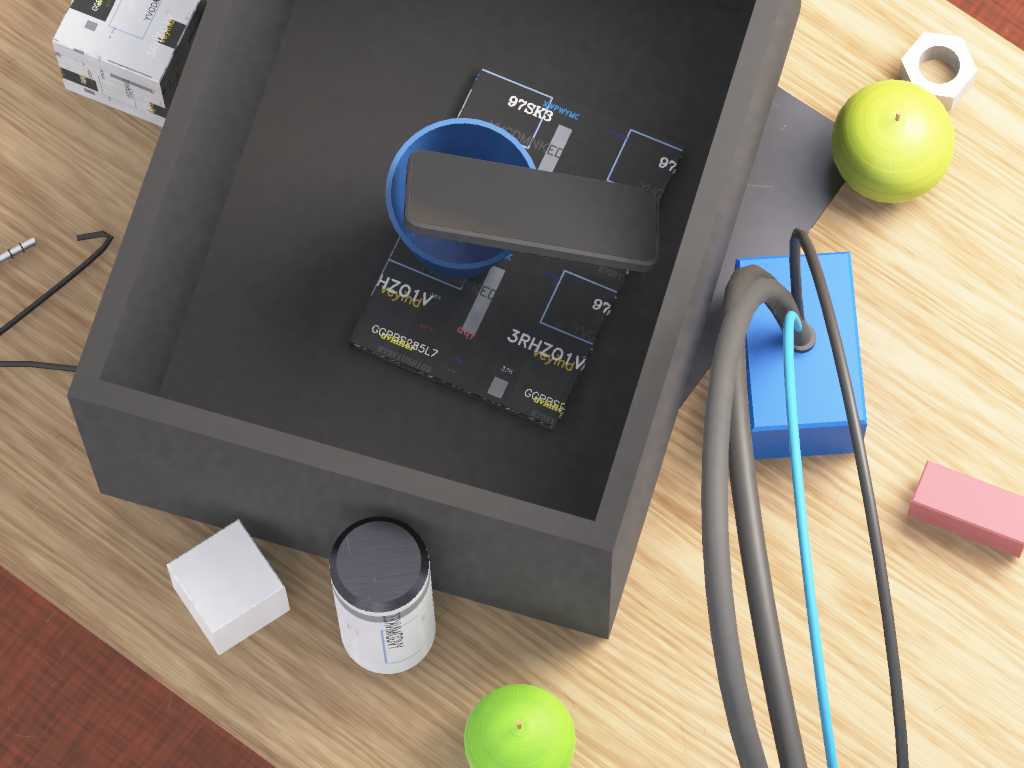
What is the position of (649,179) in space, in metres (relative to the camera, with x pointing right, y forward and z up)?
(0.079, 2.378, 0.118)

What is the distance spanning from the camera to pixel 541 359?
2342 millimetres

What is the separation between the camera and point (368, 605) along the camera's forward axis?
85.52 inches

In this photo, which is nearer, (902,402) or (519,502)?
(519,502)

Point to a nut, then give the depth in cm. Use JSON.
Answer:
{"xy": [944, 52], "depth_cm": 240.4}

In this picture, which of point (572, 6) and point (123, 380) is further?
point (572, 6)

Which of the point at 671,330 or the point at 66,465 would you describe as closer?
the point at 671,330

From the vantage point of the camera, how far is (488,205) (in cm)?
224.6

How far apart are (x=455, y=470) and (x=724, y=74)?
0.289 metres

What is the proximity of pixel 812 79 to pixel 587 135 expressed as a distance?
139 millimetres

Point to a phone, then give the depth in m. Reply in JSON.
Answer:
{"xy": [531, 211], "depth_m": 2.250}

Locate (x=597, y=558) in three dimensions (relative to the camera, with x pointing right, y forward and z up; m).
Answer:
(0.045, 2.160, -0.092)

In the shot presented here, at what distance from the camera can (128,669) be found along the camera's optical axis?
117.21 inches

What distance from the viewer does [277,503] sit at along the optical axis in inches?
88.37

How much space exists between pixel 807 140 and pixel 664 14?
0.115 m

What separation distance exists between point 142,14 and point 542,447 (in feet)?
1.106

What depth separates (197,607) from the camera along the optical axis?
226.1 centimetres

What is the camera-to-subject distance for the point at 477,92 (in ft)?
7.864

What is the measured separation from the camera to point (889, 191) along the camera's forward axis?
2.342 m
